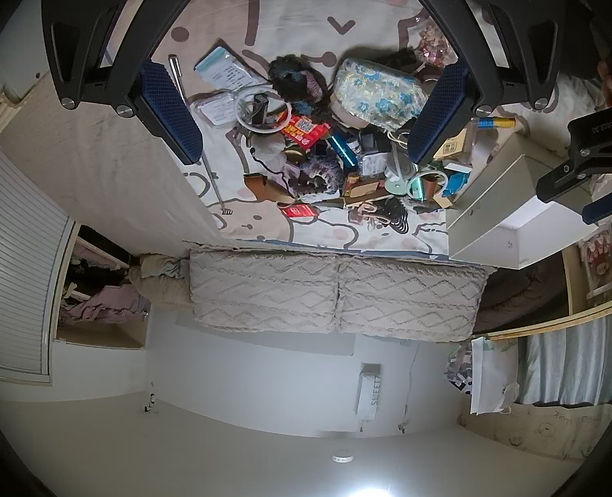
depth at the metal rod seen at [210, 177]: 48 cm
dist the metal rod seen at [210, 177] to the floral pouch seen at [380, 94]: 39 cm
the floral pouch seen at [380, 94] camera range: 23 cm
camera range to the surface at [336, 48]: 20 cm
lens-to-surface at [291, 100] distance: 23 cm
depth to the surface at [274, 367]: 132 cm
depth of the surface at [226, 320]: 104 cm
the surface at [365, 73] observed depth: 21 cm
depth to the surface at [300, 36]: 19 cm
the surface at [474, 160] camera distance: 34 cm
